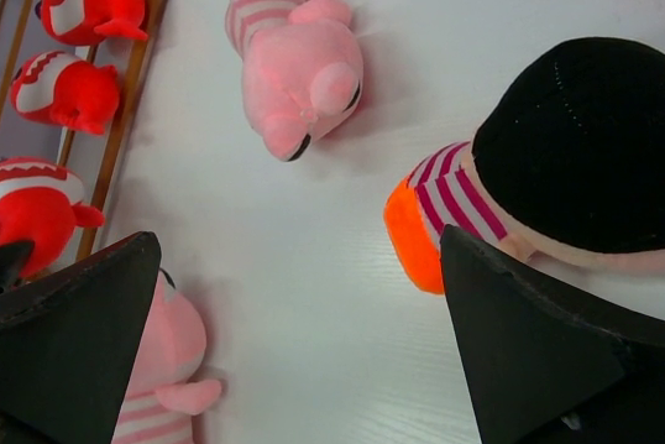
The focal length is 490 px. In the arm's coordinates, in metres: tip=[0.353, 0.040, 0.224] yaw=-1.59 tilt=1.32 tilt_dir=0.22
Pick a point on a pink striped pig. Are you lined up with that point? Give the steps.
Pink striped pig: at (152, 439)
Going straight down, the gripper lands at: (535, 292)
Error right in the picture ≈ -0.323 m
Error up in the picture ≈ -0.102 m
Picture right, in the arm's axes = (cos(yaw), sin(yaw)) = (cos(-1.59), sin(-1.59)) = (-0.019, -1.000)
Picture up, in the arm's axes = (-sin(yaw), cos(yaw)) = (1.000, -0.019)
Move = error right × picture right + error up × picture up = -0.323 × (-0.019, -1.000) + (-0.102) × (1.000, -0.019) = (-0.096, 0.325) m
Target = tip + move = (0.353, 0.040) + (-0.096, 0.325) = (0.257, 0.365) m
Length of the move = √((-0.096)² + 0.325²) = 0.339 m
Lined up (within 0.02 m)? 0.339 ≥ 0.02, so no
